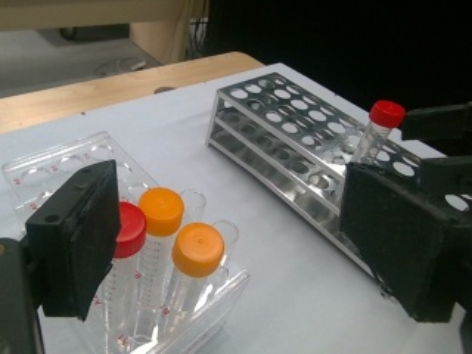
**Tell me if the red cap at (387, 114) would slide into a 1.7 inches opening without touching the sides. True or false?**
True

**Of the red cap at (387, 114) and the centrifuge tube at (198, 245), which has the smaller depth?**
The centrifuge tube

**From the red cap at (387, 114), how far is the centrifuge tube at (198, 245)?**
Approximately 6.9 inches

